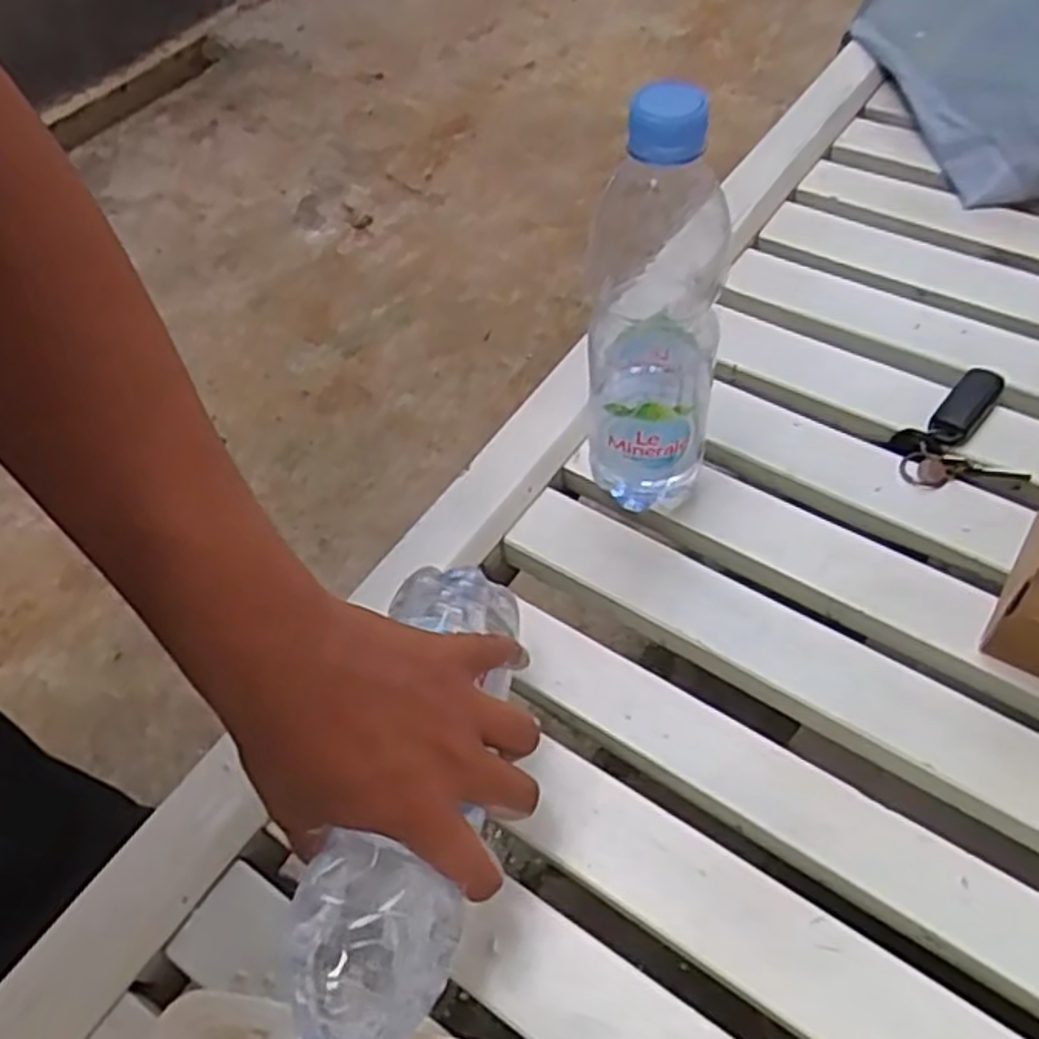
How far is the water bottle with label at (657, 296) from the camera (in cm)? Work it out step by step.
Opposite edges: (657, 80), (657, 509)
Actual size ~ 21.7 cm
Apparent size = 509 - 80 = 429 px
Focal length ~ 890 px
Depth = focal length * actual size / apparent size = 890 * 21.7 / 429 = 45.0 cm
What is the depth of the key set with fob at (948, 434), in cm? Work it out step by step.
Opposite edges: (899, 472), (1030, 473)
Actual size ~ 8.0 cm
Apparent size = sqrt((1030 - 899)**2 + (473 - 472)**2) = 131 px
Depth = focal length * actual size / apparent size = 890 * 8.0 / 131 = 54.4 cm
